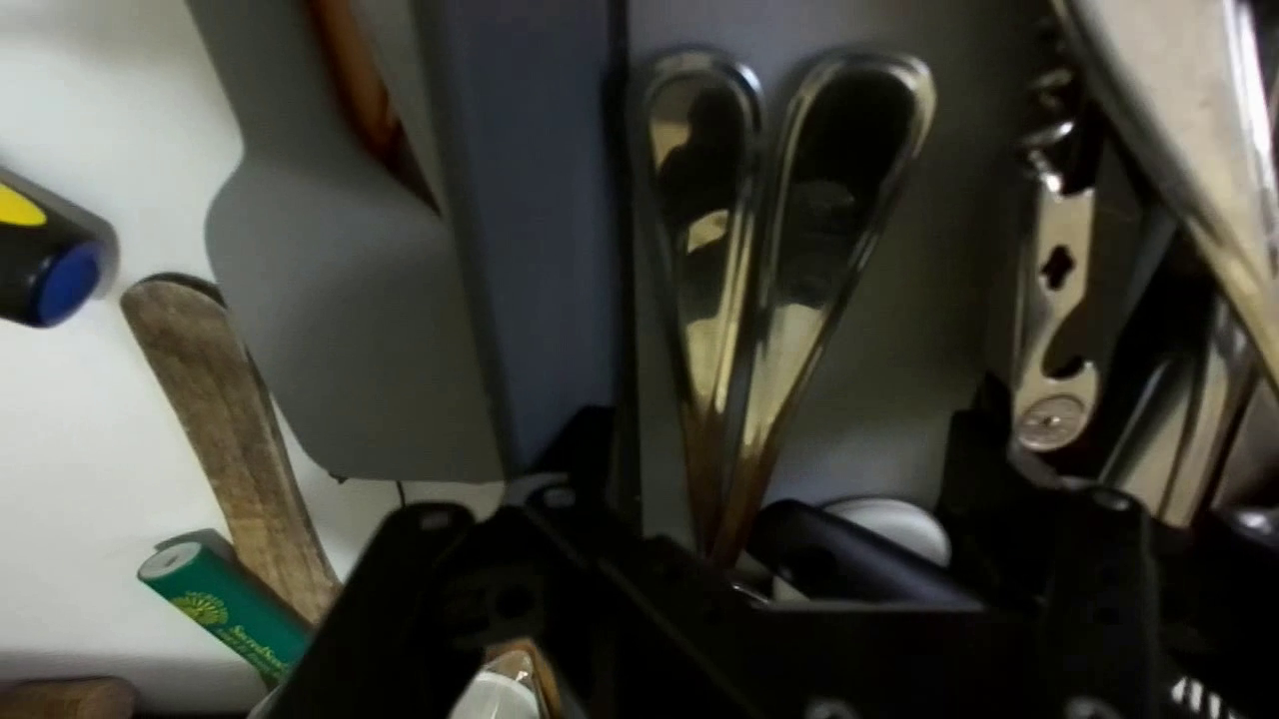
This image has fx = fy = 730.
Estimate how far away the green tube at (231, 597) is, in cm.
23.2
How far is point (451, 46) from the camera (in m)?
0.088
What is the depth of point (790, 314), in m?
0.150
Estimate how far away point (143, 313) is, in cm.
17.4
